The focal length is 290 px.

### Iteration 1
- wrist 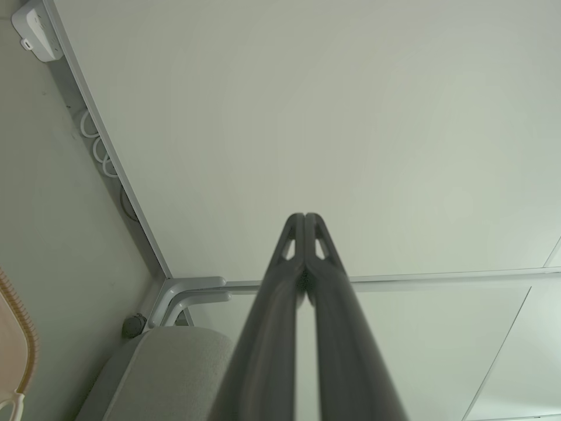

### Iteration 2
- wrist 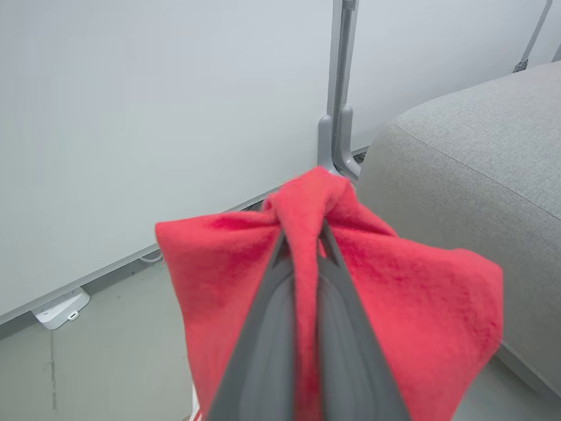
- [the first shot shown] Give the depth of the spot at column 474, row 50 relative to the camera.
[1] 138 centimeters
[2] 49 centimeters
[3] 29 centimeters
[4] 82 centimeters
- 2
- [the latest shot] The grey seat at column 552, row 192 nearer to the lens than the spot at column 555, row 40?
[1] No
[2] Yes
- 2
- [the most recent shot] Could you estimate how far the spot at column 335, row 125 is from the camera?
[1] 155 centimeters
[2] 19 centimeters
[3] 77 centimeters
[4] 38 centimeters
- 3
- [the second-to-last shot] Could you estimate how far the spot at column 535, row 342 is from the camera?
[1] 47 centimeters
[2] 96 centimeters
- 2
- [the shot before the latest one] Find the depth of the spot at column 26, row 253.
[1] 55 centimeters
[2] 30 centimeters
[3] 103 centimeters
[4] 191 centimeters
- 1
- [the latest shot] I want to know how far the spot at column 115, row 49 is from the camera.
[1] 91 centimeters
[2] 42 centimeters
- 2
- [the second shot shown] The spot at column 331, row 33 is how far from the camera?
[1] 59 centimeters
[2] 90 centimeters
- 1
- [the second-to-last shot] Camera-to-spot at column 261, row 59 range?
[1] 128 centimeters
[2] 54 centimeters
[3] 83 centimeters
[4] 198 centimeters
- 2
